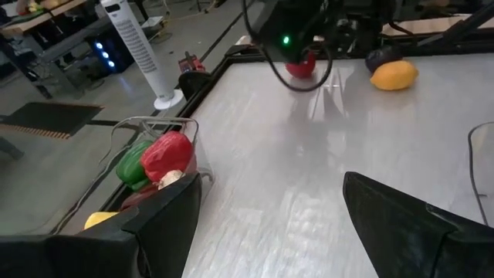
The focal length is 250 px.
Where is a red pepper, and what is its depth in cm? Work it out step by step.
Location: (167, 157)
Edges: (146, 173), (190, 141)
Size in pixels = √((190 - 146)² + (173 - 141)²) = 54 px
Actual size ≈ 7.9 cm
Depth = focal length · actual size / size in pixels = 250 · 7.9 / 54 = 36.6 cm
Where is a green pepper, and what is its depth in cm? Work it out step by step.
Location: (131, 174)
Edges: (129, 184), (136, 144)
Size in pixels = √((136 - 129)² + (184 - 144)²) = 41 px
Actual size ≈ 6.5 cm
Depth = focal length · actual size / size in pixels = 250 · 6.5 / 41 = 39.6 cm
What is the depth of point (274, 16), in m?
0.338
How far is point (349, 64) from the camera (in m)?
0.576
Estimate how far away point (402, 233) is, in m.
0.071
